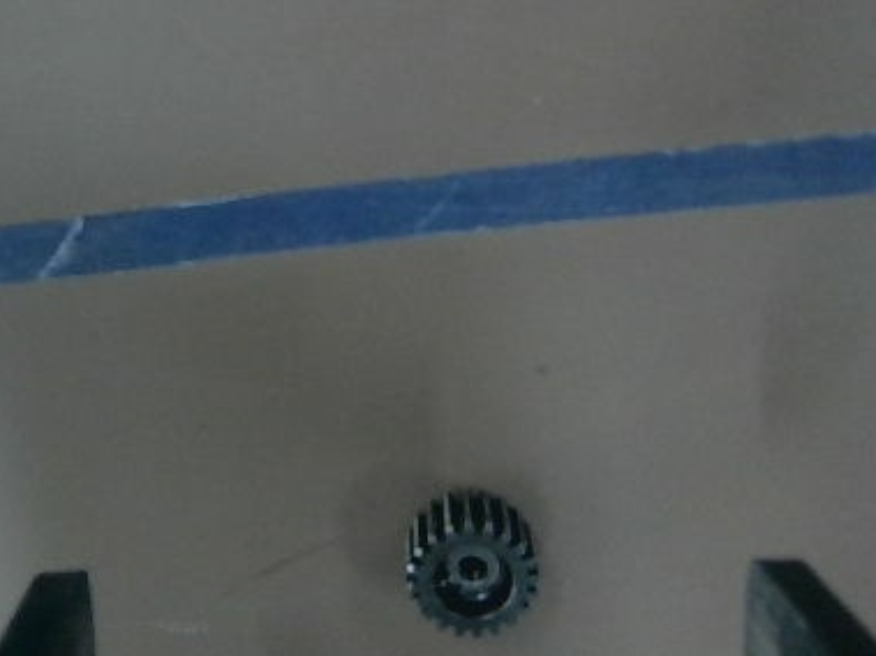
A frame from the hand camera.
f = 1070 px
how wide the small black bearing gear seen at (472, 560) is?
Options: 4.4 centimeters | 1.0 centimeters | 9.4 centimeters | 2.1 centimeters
2.1 centimeters
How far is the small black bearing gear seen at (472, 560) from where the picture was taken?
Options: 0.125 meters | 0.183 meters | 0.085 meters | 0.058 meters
0.183 meters
